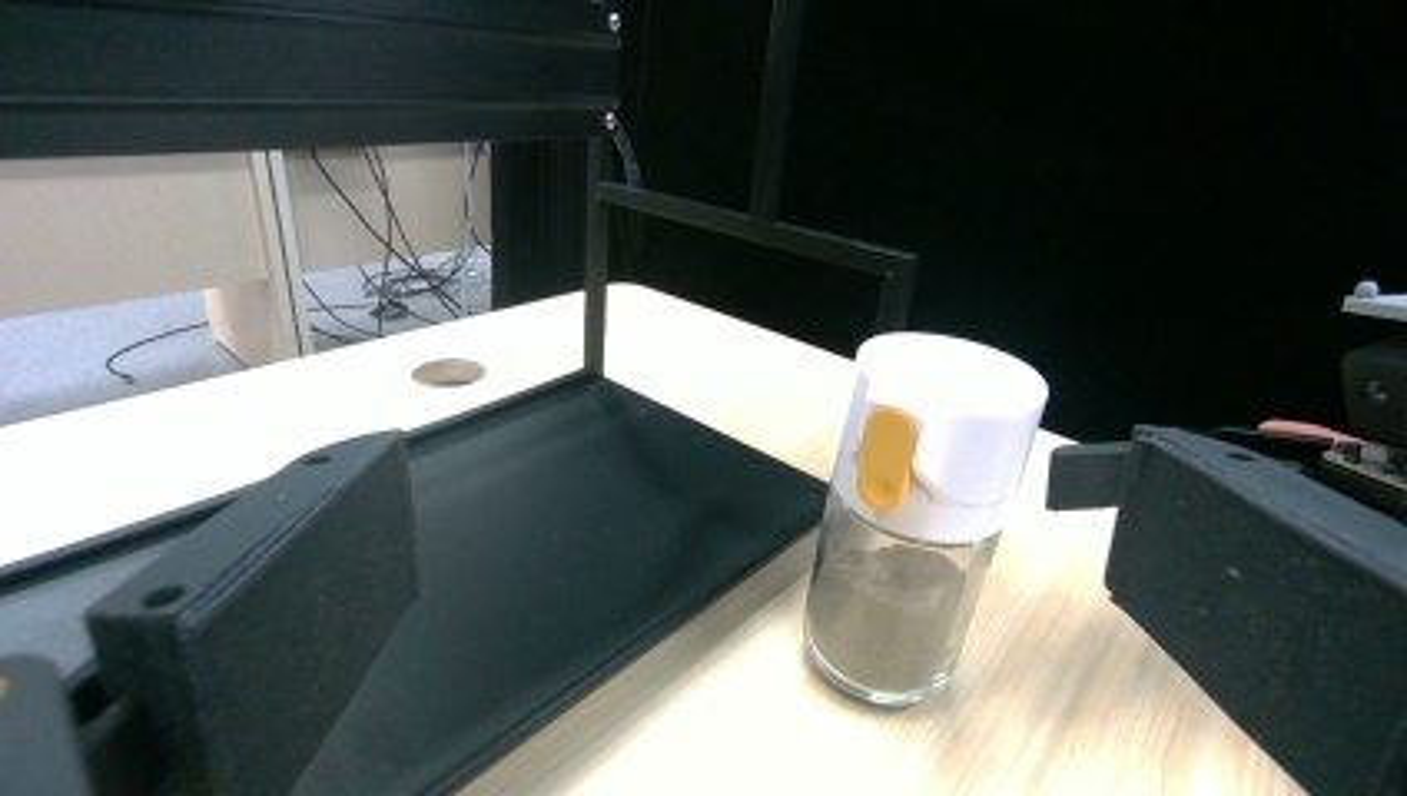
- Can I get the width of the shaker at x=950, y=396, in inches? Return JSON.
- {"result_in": 2.1}
